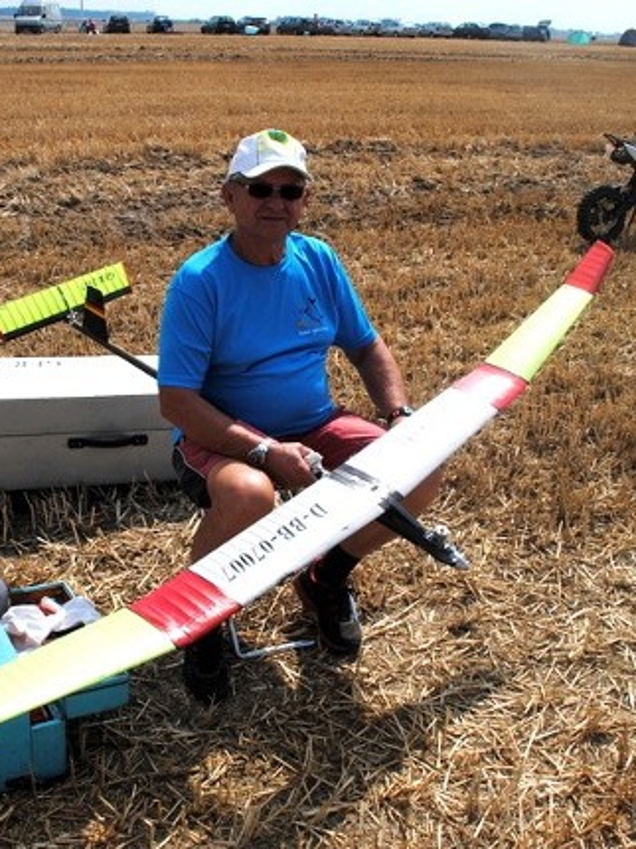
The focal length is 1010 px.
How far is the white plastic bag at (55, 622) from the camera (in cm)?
347.0
